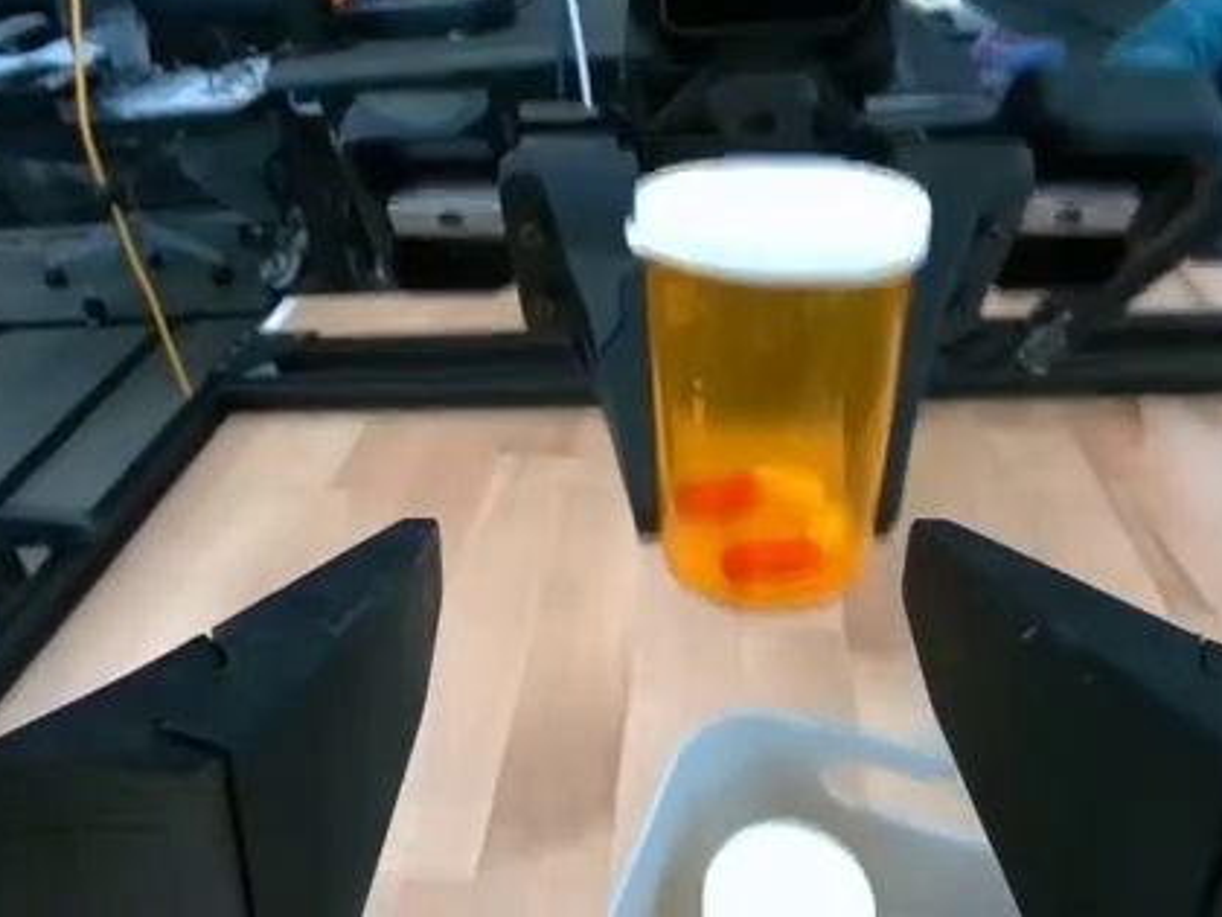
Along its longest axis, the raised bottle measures 72 millimetres.
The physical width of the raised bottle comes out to 40 millimetres.
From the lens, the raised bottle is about 133 millimetres away.
